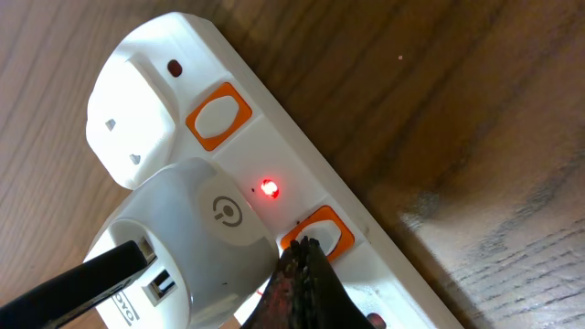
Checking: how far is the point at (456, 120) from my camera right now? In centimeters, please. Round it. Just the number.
10
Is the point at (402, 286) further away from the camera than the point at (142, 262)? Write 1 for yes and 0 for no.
1
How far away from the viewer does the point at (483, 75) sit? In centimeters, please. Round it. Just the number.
9
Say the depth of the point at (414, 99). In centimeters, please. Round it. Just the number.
10
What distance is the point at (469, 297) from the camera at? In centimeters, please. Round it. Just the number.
11
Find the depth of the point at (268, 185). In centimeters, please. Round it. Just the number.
10
